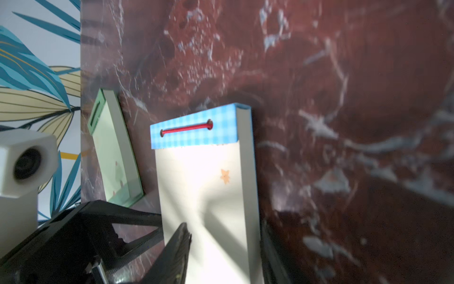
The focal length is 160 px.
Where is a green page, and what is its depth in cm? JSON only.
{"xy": [107, 130], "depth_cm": 21.8}
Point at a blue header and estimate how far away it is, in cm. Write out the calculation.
Location: (223, 134)
Edge pixels: (199, 112), (202, 144)
Size in the image = √((202 − 199)² + (144 − 112)²) = 32 px
Real size ≈ 1.9 cm
Distance from the camera = focal length × real size ÷ size in the image = 160 × 1.9 ÷ 32 = 9.5 cm
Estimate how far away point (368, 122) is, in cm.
6.6
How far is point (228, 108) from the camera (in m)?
0.085
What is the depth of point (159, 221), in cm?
14.7
